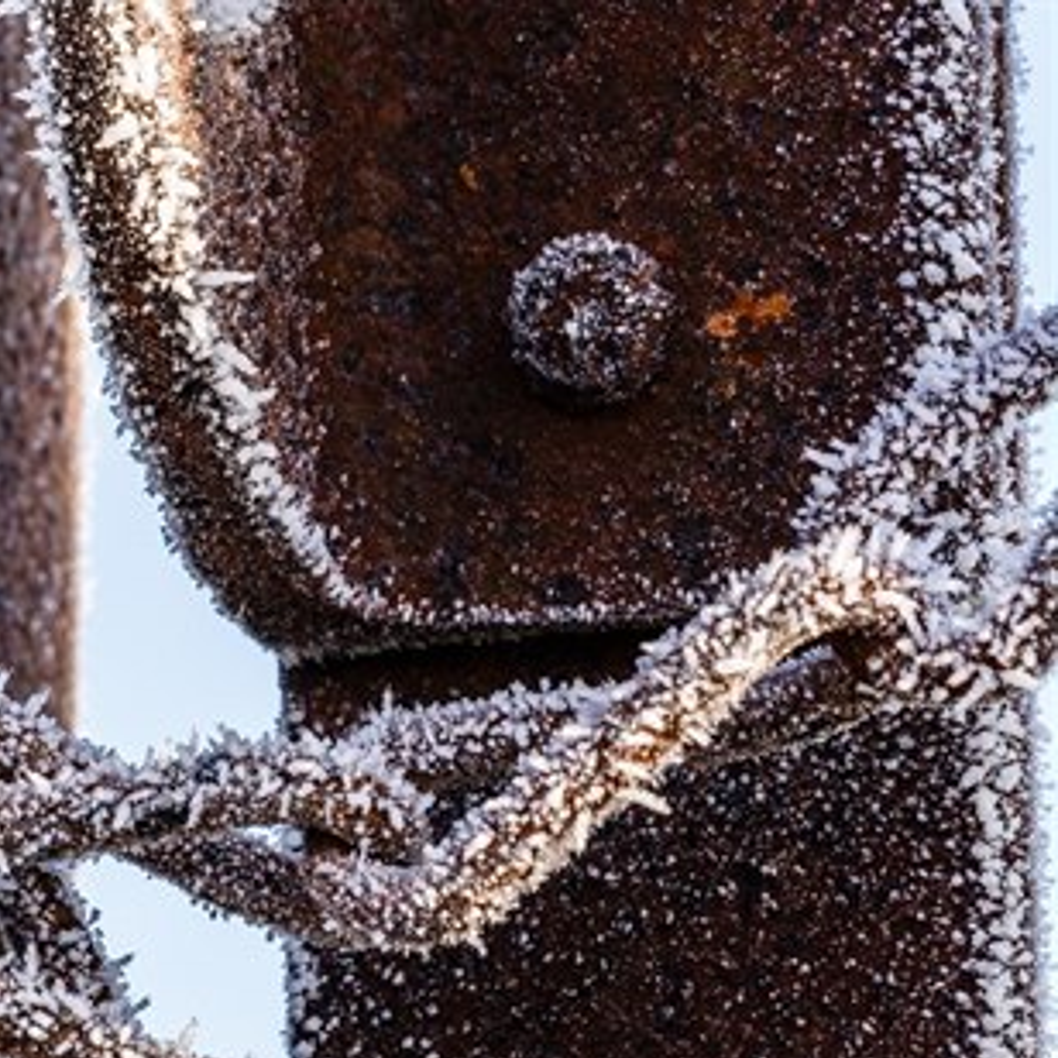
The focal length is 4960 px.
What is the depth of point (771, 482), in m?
0.386
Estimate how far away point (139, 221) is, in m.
0.365
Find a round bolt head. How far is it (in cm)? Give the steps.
Pixel: (592, 317)
Opposite edges: (561, 238), (620, 400)
Size in pixels = sqrt((620 - 561)**2 + (400 - 238)**2) = 172 px
True size ~ 1.3 cm
Distance from the camera = focal length * true size / size in pixels = 4960 * 1.3 / 172 = 37.5 cm
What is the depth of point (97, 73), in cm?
36.2
